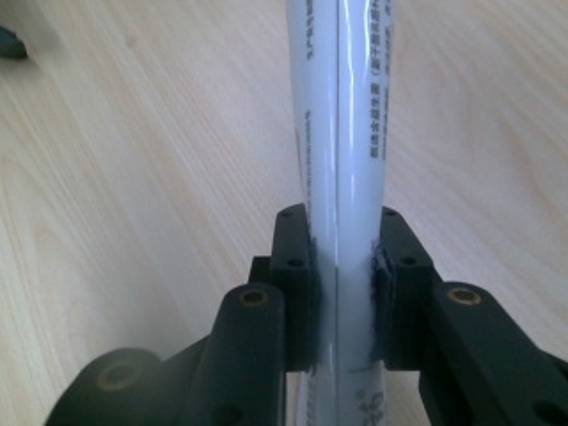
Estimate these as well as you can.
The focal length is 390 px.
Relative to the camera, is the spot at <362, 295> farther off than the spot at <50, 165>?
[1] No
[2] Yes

1

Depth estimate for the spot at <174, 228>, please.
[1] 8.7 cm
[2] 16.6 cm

2

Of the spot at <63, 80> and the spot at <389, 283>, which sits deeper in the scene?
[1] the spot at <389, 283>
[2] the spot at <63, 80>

2

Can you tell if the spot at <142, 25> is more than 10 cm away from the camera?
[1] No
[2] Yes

2

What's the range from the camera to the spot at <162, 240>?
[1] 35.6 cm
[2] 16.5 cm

2

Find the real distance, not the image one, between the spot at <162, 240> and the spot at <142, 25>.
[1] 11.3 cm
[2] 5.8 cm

1

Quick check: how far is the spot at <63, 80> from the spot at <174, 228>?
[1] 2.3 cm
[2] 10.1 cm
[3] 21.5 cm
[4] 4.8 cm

2

